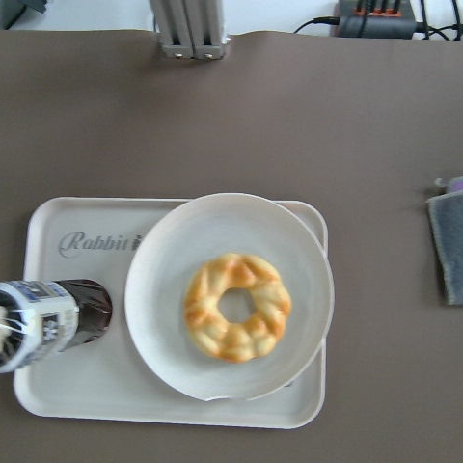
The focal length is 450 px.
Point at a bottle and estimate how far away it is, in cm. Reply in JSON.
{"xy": [9, 325], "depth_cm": 30.3}
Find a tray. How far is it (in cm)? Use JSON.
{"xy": [81, 236], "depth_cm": 46.9}
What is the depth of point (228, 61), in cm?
48.0
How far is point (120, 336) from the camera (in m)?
0.46
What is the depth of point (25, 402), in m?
0.45
